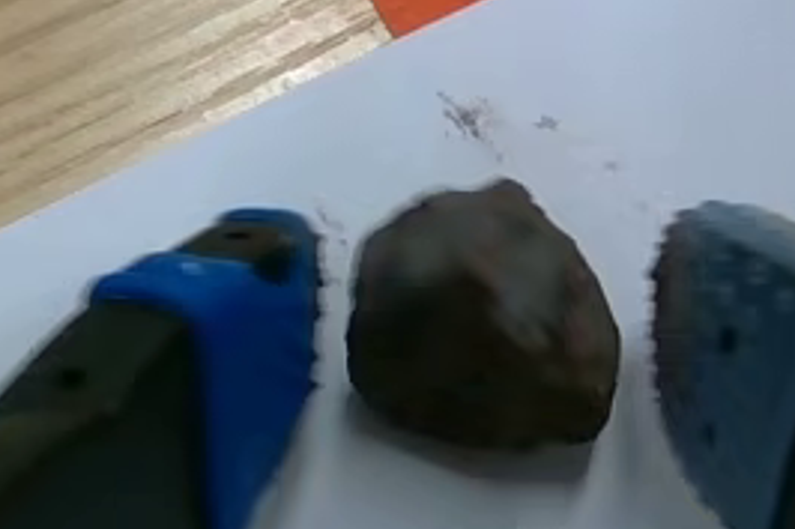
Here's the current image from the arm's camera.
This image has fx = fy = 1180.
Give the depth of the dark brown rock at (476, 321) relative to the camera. 11.8 centimetres.
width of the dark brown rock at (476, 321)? 2.8 centimetres.
